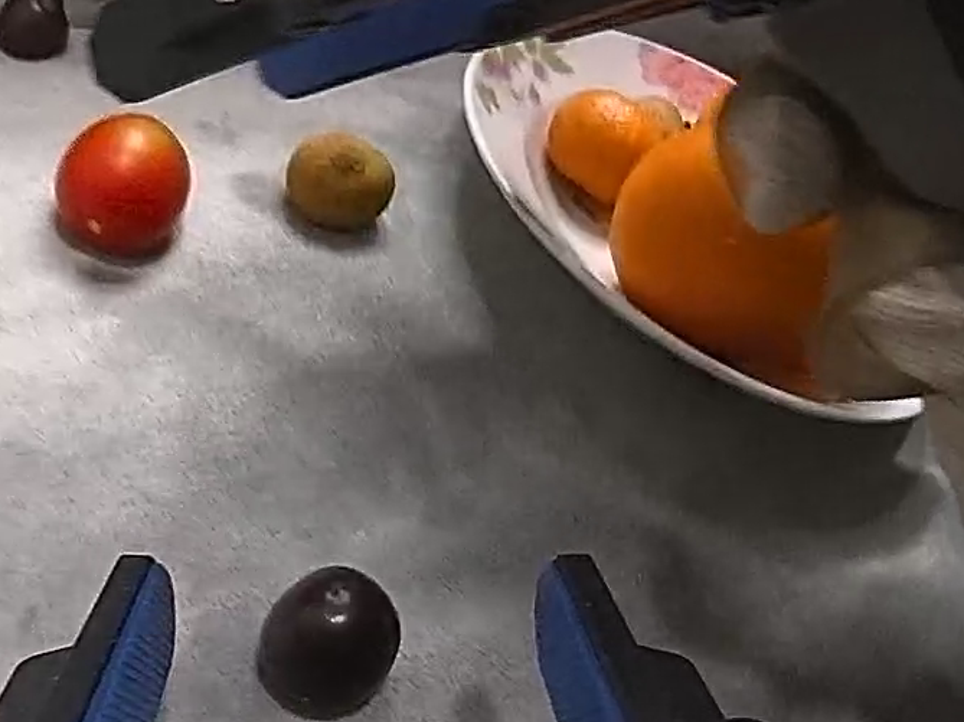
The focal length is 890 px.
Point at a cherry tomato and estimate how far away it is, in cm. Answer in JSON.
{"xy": [121, 185], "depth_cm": 19.2}
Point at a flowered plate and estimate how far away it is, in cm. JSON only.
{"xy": [513, 88], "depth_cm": 26.8}
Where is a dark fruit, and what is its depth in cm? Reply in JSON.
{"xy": [329, 634], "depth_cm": 13.7}
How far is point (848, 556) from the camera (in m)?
0.202
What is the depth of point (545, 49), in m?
0.287
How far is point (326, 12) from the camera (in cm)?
12.1
